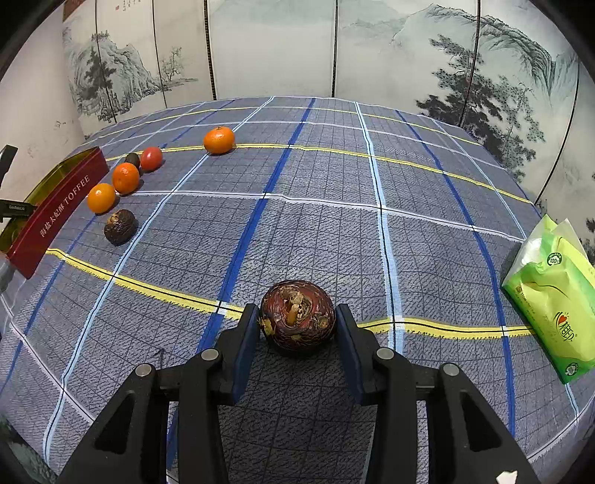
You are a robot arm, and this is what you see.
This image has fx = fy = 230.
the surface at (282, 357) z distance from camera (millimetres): 111
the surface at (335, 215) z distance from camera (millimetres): 182
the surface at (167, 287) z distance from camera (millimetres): 138
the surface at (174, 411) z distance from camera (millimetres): 88
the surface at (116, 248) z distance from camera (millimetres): 161
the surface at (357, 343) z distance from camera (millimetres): 85
